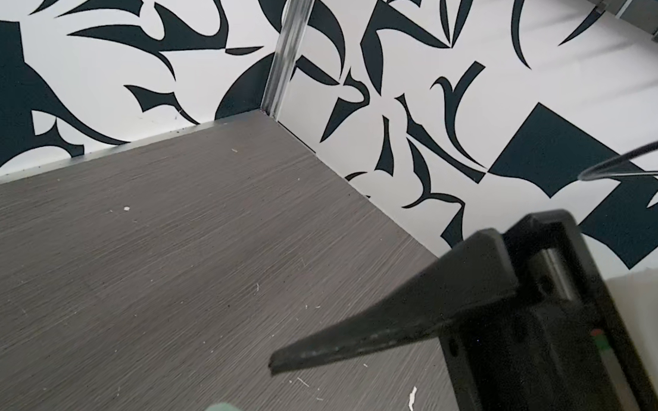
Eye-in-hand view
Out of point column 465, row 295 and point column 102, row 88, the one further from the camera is point column 102, row 88.
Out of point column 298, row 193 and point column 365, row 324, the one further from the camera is point column 298, row 193.
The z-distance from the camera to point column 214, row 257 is 56 cm.
